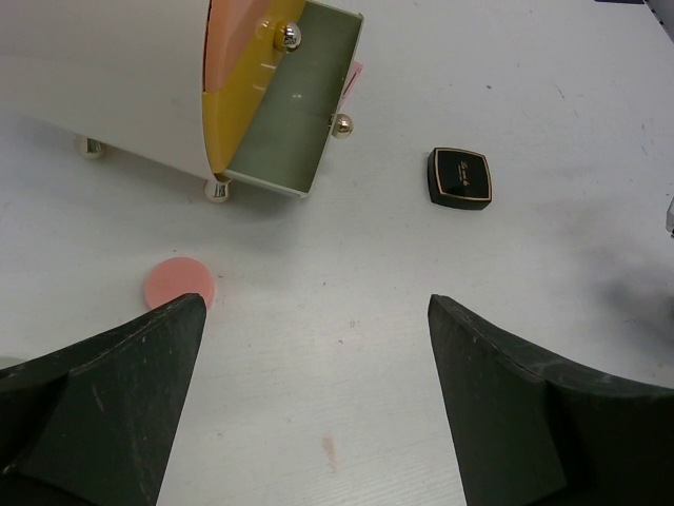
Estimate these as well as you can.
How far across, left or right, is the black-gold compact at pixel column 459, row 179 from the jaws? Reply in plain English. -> 6 in right.
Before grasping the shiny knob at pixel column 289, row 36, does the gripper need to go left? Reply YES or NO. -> YES
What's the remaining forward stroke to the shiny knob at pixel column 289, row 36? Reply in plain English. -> 9 in from the fingertips.
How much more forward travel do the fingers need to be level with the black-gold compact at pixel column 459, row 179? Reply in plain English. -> 10 in or so.
